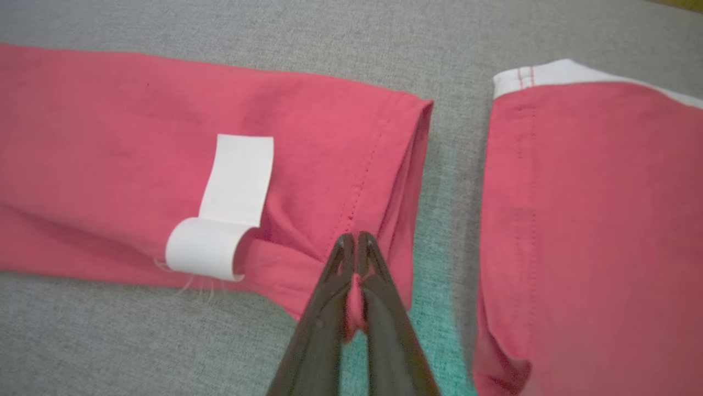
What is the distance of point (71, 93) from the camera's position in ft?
0.470

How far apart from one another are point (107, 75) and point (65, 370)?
0.509ft

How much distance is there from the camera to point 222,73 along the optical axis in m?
0.137

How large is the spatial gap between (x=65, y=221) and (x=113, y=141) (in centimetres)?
4.4

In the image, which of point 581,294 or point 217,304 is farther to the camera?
point 217,304

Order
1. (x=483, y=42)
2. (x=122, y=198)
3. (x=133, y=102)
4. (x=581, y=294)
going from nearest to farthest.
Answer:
(x=581, y=294)
(x=122, y=198)
(x=133, y=102)
(x=483, y=42)

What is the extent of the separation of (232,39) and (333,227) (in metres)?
0.154

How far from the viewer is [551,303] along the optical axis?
0.087 metres

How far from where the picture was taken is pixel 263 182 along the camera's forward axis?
11.2 cm

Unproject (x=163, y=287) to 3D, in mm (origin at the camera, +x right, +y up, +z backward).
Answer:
(-89, -32, -127)

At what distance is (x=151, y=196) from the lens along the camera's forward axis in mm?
117

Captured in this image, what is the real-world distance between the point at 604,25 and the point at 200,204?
27.4 cm

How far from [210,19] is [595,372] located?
274 millimetres

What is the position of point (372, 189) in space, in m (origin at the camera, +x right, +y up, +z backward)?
(0.008, 0.012, -0.110)

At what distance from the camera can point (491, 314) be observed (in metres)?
0.091

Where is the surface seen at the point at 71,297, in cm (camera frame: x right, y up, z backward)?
(-14.0, -3.9, -12.9)

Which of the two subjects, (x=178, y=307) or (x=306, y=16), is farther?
(x=306, y=16)

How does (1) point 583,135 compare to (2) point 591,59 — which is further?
(2) point 591,59

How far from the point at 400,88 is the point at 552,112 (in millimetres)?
76

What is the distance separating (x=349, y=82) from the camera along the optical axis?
0.437ft

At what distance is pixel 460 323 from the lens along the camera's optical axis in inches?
4.52

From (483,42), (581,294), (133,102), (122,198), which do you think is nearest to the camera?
(581,294)

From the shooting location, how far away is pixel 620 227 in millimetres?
88
